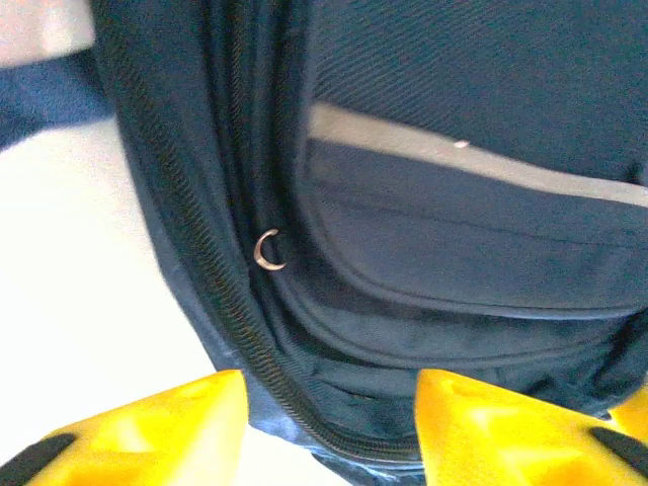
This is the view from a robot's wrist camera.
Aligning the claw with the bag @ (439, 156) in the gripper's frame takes 0.043 m right and 0.035 m up.
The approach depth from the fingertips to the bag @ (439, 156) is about 0.085 m.
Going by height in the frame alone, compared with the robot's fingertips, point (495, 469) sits lower.
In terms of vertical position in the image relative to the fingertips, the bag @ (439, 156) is further up.
